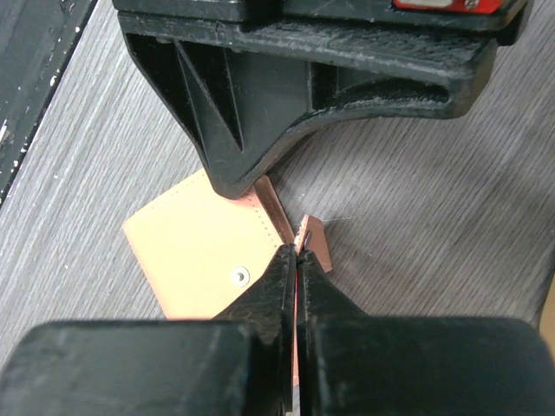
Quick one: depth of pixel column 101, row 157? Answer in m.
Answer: Its depth is about 0.22 m.
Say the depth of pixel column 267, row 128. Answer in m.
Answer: Roughly 0.12 m.
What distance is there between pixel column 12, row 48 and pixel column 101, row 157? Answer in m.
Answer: Best guess: 0.09 m.
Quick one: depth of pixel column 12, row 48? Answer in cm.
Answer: About 23 cm from the camera.
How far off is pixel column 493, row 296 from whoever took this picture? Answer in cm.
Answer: The camera is 16 cm from pixel column 493, row 296.
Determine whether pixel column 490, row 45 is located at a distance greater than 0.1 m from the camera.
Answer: No.
